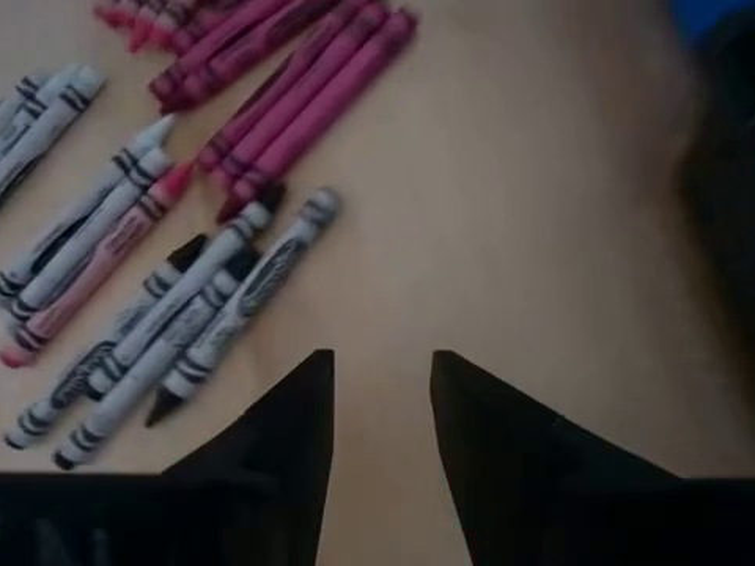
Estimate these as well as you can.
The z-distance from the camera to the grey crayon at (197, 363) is 6.0 inches.
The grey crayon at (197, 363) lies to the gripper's left.
